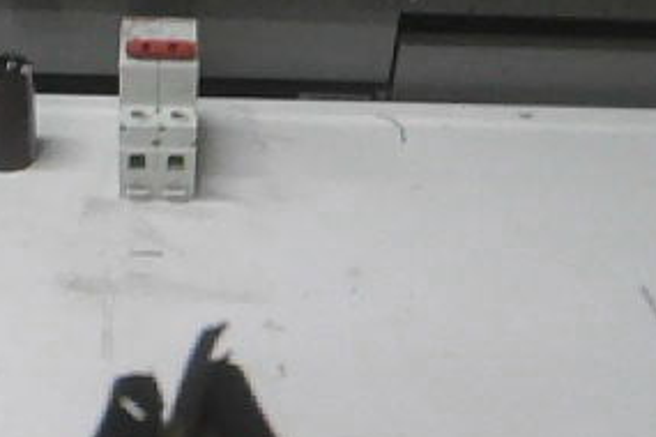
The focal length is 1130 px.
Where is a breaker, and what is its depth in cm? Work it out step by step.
Location: (157, 49)
Edge pixels: (159, 19), (159, 196)
Apparent span = 196 - 19 = 177 px
True span ~ 8.1 cm
Distance from the camera = focal length * true span / apparent span = 1130 * 8.1 / 177 = 51.7 cm
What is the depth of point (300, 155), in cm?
55.5
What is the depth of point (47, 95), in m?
0.600
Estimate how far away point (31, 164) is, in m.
0.541
